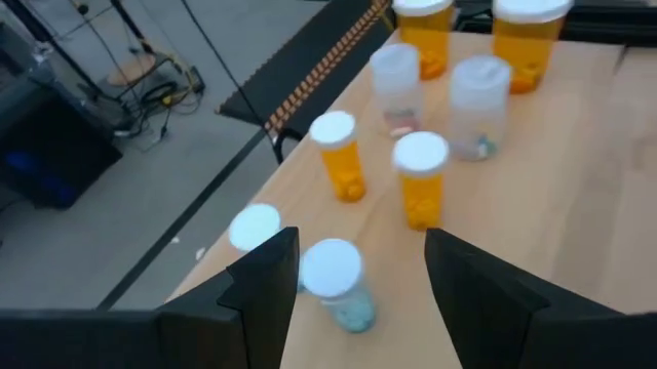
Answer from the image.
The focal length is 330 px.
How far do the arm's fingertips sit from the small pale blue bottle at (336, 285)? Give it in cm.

3.2 cm.

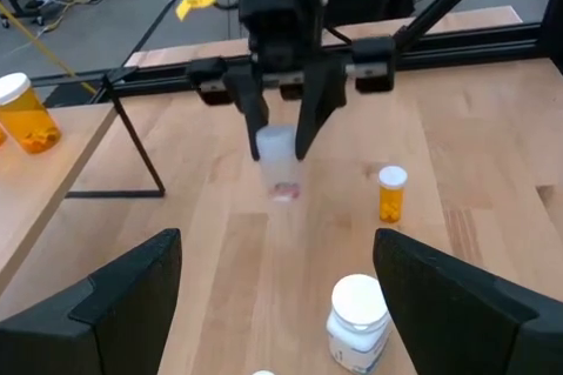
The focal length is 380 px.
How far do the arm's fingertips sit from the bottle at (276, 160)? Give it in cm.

20.0 cm.

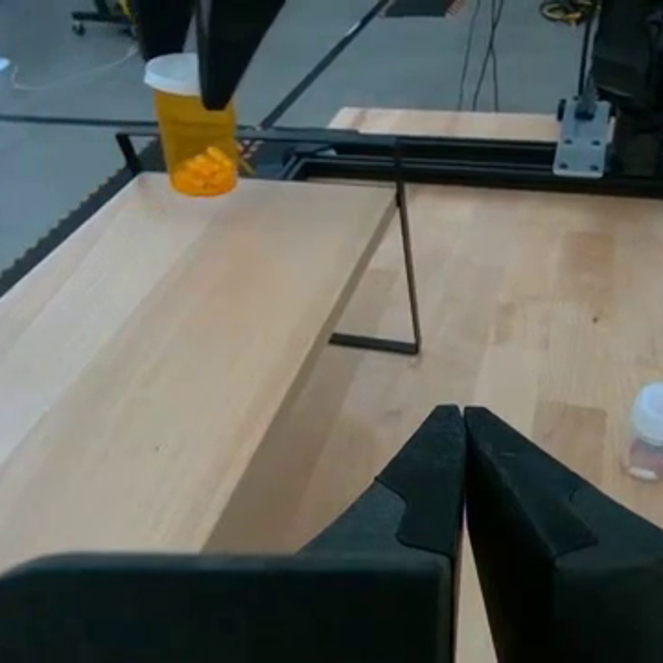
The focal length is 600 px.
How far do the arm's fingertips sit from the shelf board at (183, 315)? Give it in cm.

23.7 cm.

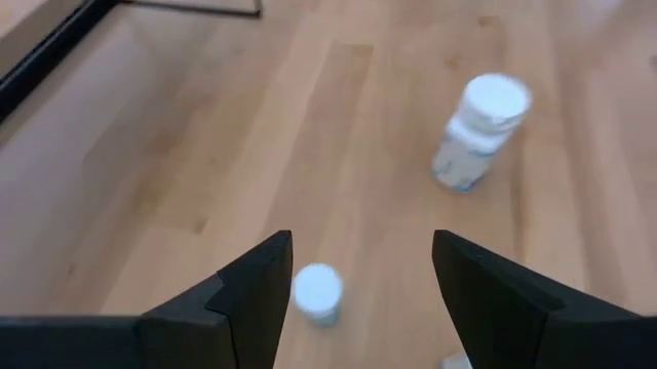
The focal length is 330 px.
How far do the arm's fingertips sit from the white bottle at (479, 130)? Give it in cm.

14.5 cm.

